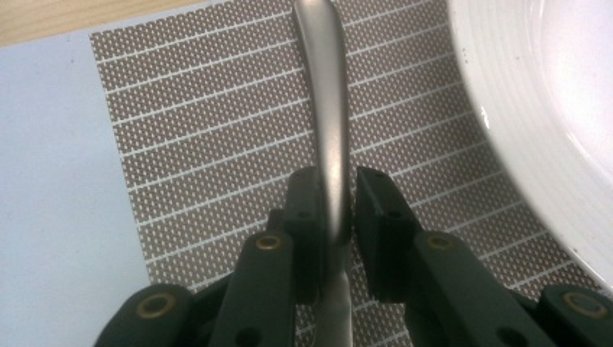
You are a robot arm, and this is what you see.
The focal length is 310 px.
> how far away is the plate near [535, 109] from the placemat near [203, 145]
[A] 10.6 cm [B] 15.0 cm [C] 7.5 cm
[A] 10.6 cm
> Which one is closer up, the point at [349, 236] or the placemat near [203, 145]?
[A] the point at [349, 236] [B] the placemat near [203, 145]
[A] the point at [349, 236]
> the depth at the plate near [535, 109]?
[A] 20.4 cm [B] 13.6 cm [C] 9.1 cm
[C] 9.1 cm
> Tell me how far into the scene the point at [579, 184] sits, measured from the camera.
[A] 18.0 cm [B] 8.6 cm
[B] 8.6 cm
